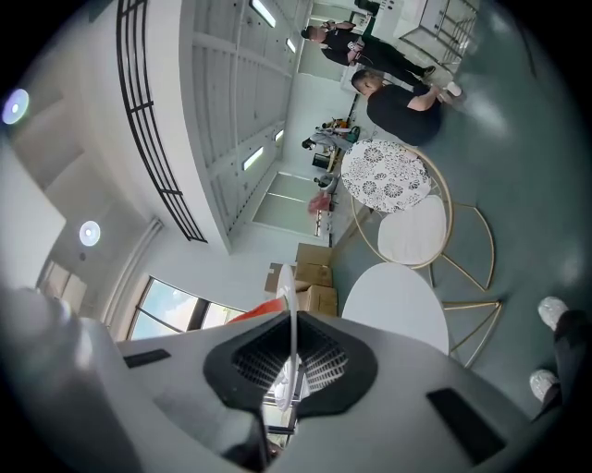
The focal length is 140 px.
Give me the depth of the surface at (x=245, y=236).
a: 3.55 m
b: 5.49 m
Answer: a
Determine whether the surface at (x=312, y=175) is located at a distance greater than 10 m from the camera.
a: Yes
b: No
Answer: b
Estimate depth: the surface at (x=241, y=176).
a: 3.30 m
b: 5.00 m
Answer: a
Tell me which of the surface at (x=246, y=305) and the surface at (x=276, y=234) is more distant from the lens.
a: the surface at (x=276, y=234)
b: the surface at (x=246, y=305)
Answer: a
